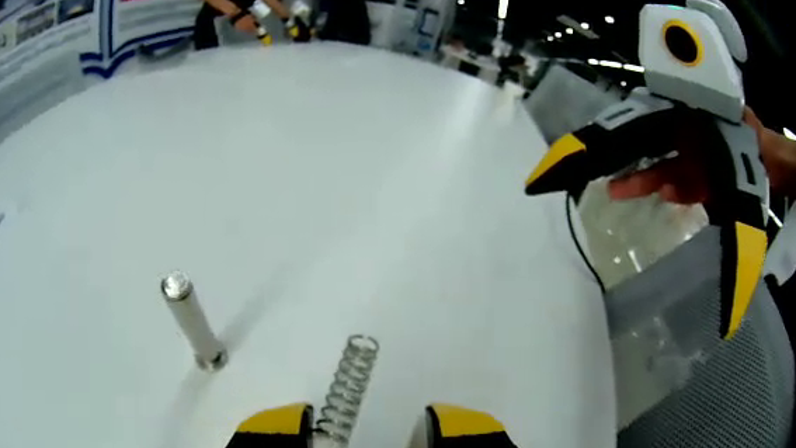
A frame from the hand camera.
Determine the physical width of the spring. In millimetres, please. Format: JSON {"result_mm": 17}
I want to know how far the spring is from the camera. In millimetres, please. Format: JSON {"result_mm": 130}
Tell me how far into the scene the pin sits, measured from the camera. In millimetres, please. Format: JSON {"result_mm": 94}
